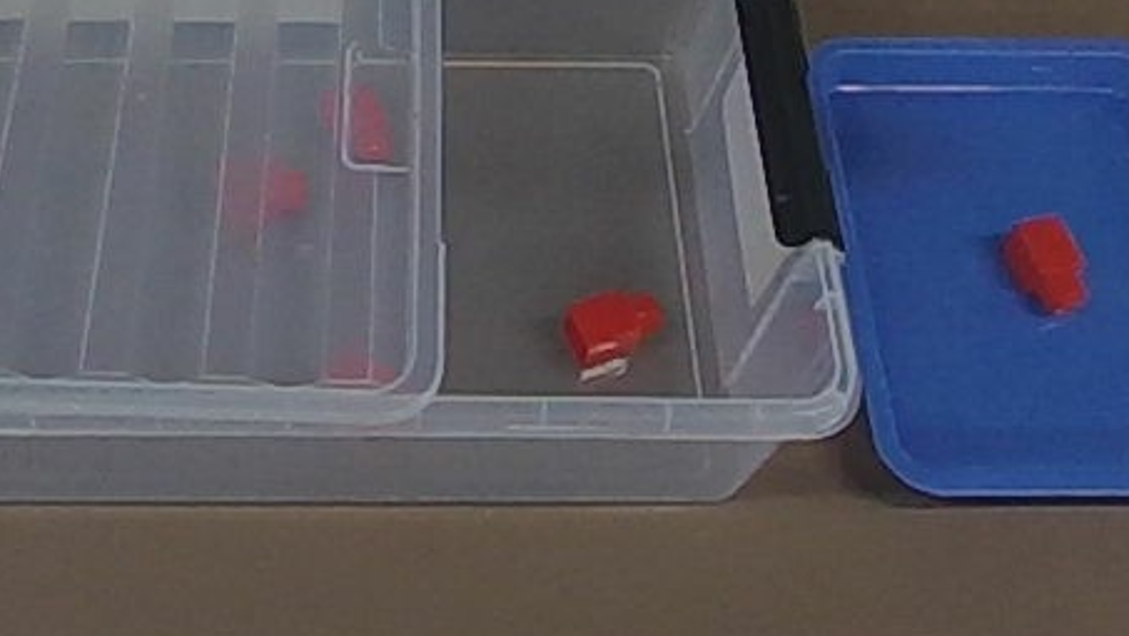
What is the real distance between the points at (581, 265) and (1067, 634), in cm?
35.3
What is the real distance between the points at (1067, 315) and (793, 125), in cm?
25.9
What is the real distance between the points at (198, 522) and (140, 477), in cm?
4.5
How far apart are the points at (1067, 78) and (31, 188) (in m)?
0.72
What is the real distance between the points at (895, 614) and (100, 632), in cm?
45.4
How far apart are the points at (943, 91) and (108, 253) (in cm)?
61.1
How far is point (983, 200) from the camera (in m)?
1.04
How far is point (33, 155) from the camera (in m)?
0.84
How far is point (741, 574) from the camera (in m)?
0.89
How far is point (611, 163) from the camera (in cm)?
105.3
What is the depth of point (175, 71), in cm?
87.4
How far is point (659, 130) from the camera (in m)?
1.07
